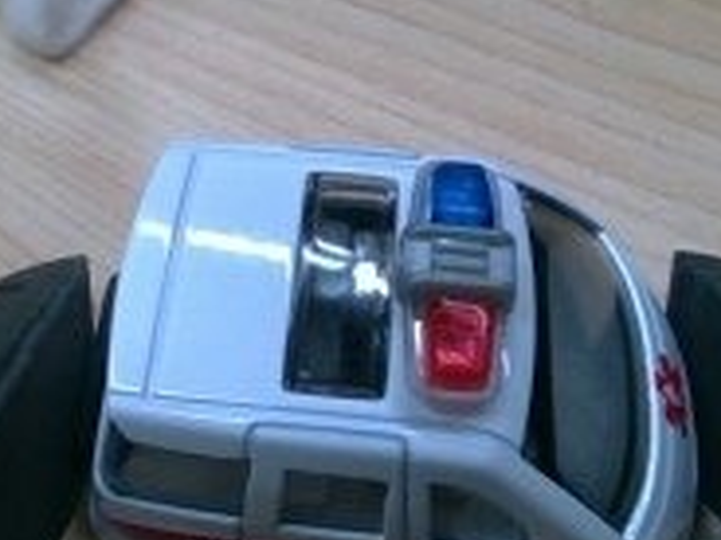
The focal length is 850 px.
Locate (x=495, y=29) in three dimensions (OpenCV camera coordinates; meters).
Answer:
(0.022, -0.040, 0.140)

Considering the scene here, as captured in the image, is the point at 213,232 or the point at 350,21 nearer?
the point at 213,232

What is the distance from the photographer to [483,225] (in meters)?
0.08

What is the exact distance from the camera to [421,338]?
0.243 ft

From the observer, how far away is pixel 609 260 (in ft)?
0.29

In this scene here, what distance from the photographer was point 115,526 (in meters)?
0.08

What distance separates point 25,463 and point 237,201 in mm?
31

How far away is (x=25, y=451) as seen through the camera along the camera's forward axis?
7.0 cm

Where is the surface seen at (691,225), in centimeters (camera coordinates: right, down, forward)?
(4.7, -0.6, 12.4)

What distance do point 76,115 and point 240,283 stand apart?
6.3cm

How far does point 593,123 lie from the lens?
0.13 metres

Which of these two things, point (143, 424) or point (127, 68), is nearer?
point (143, 424)

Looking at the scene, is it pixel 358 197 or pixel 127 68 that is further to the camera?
pixel 127 68

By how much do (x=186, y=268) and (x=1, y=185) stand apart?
0.182ft

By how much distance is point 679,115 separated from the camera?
133 millimetres

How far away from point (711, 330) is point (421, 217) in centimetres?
3.0

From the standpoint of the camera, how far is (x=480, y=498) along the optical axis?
0.08 meters

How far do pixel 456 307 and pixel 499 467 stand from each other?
0.045 ft

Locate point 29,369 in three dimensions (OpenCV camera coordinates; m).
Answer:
(-0.028, 0.008, 0.070)

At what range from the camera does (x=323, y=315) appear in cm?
7.9

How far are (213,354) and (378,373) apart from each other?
15 mm
